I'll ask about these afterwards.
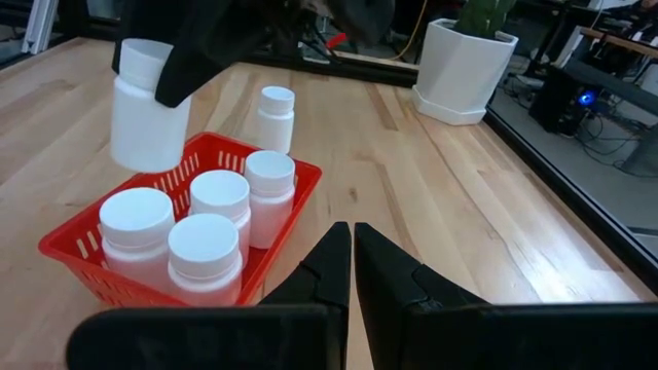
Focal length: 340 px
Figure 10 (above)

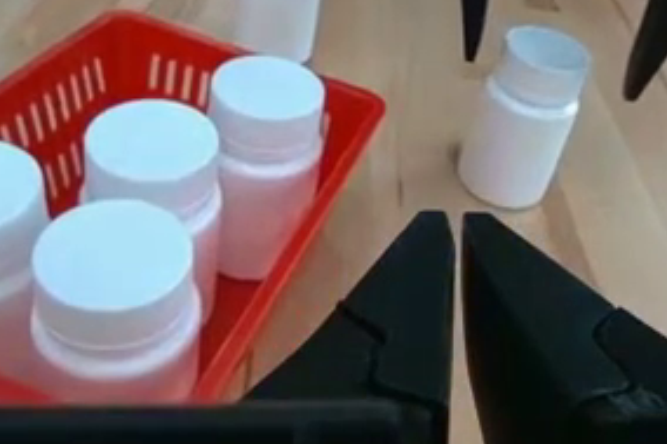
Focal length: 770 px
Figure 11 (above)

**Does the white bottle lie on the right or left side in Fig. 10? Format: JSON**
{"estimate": "left"}

